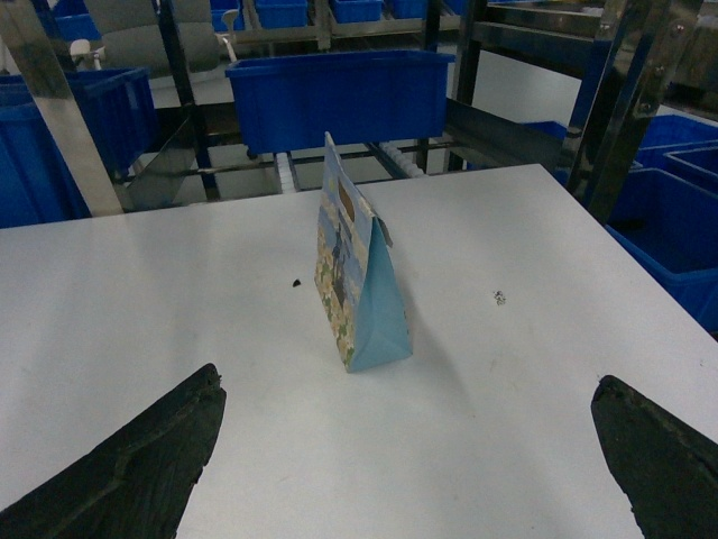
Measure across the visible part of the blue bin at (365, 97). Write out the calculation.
Actual size ≈ 44.2 cm
Edges: (236, 107), (445, 91)
Apparent size = √((445 - 236)² + (107 - 91)²) = 210 px
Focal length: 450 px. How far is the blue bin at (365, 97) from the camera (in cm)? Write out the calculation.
Depth = focal length × actual size / apparent size = 450 × 44.2 / 210 = 94.7 cm
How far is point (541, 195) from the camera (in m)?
0.576
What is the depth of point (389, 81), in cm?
93.4
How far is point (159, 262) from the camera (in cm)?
48.2
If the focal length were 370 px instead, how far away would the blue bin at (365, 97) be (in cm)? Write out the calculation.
Depth = focal length × actual size / apparent size = 370 × 44.2 / 210 = 77.9 cm
